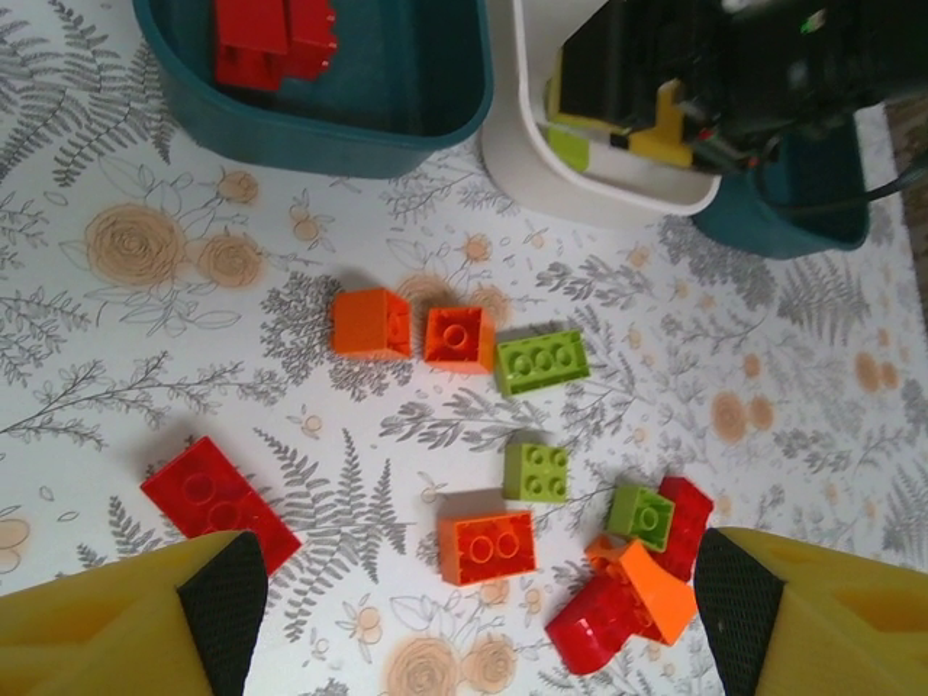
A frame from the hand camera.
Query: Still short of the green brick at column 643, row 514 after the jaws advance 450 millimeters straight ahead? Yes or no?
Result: No.
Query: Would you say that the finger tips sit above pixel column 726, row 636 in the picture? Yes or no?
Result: Yes.
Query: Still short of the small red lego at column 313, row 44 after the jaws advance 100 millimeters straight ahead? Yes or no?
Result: Yes.
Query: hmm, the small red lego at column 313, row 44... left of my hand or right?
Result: Left.
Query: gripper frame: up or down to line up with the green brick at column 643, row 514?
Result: Down.
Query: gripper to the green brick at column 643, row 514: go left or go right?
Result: Right.
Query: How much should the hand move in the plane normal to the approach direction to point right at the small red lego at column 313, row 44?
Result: Left by 82 millimeters, up by 87 millimeters.
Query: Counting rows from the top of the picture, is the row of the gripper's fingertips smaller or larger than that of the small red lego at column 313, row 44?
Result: Larger.
